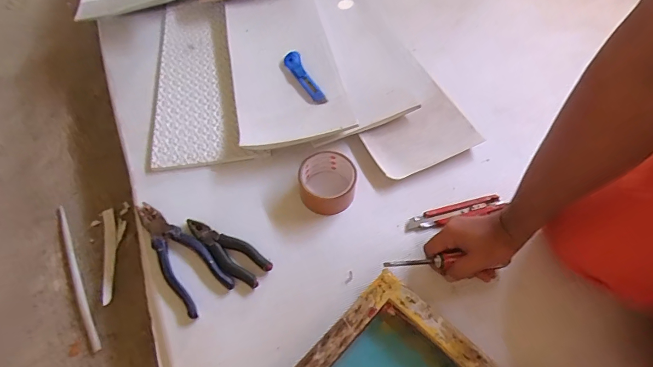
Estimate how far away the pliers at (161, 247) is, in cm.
56.4
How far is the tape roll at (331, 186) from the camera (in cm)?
61.5
